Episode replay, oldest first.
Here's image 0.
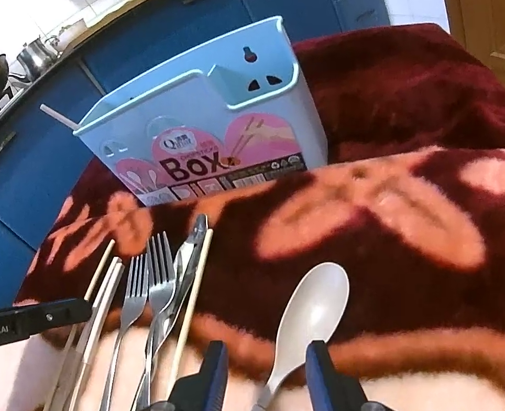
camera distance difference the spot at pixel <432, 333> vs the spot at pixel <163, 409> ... 2.1 inches
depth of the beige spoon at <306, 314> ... 6.0 inches
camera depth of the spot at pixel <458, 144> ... 8.4 inches
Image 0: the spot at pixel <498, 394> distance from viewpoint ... 3.5 inches
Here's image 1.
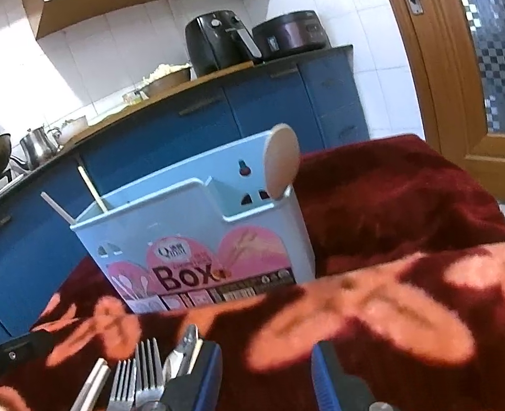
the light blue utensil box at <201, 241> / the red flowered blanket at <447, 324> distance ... 6.9 inches
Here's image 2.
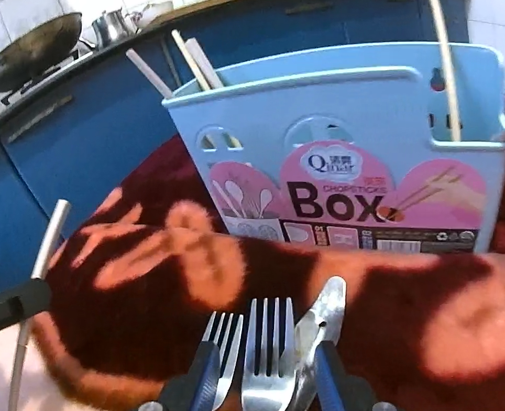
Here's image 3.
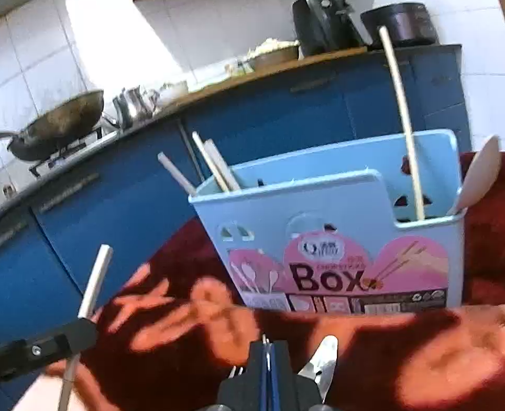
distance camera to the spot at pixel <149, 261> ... 17.3 inches
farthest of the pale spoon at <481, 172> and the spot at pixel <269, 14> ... the spot at pixel <269, 14>
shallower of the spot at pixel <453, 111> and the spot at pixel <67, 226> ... the spot at pixel <67, 226>
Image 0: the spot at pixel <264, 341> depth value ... 6.2 inches
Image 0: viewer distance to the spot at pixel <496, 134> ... 7.6 inches
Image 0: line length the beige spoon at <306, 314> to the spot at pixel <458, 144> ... 7.2 inches
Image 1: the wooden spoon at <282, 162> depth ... 7.4 inches
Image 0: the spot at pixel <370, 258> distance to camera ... 6.5 inches
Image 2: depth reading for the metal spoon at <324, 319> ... 5.6 inches
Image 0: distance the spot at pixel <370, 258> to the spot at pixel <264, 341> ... 2.9 inches
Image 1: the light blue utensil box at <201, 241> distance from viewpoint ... 9.2 inches
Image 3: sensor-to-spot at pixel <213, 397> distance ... 7.2 inches
